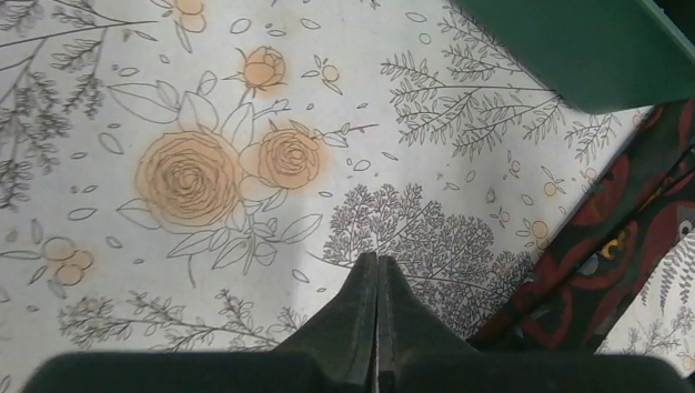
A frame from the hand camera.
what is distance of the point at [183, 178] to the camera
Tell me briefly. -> The camera sees the point at [183, 178] at a depth of 19.3 centimetres.
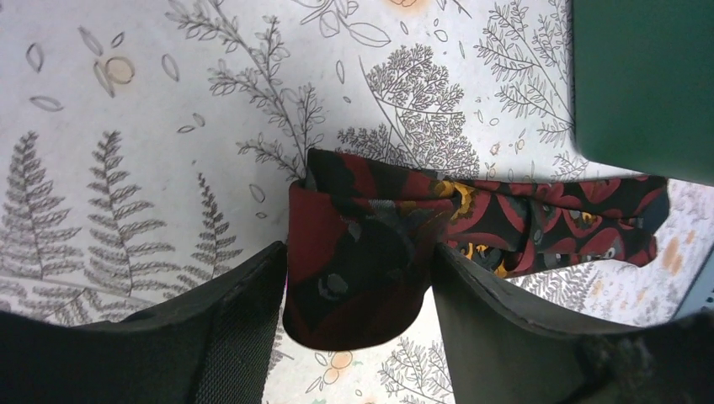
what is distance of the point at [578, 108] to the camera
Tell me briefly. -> The camera sees the point at [578, 108] at a depth of 23.4 centimetres.
